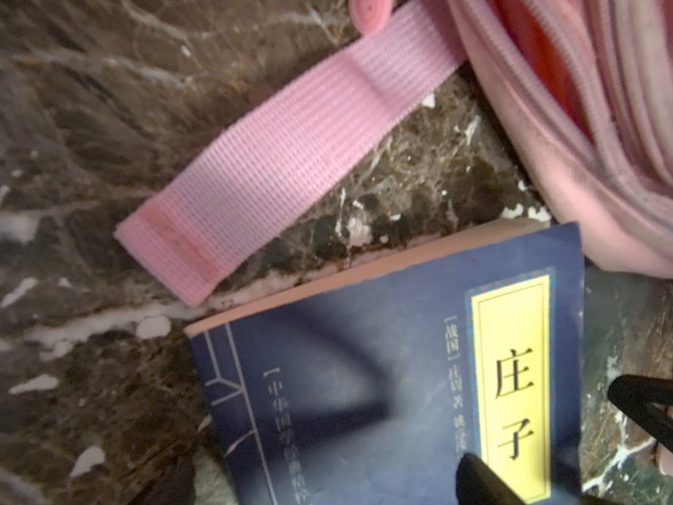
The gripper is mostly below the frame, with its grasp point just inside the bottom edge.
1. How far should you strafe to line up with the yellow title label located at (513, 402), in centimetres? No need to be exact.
Right: 7 centimetres
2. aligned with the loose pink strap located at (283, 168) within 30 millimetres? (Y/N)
N
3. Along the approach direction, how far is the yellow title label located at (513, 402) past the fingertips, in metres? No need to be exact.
0.03 metres
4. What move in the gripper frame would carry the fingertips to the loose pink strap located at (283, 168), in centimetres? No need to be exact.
Left: 1 centimetre, then up: 7 centimetres, then forward: 3 centimetres
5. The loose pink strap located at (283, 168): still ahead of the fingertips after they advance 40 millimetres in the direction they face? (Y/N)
N
